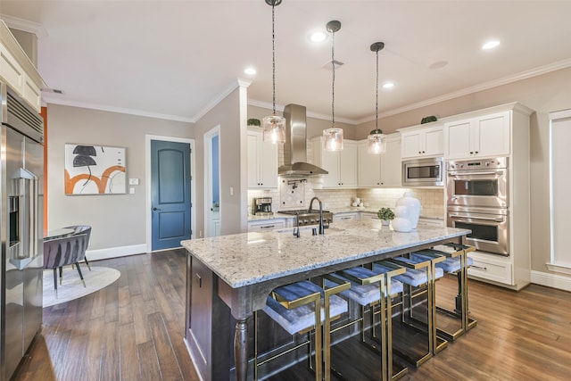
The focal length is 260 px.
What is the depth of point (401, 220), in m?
2.453
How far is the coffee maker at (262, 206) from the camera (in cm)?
456.6
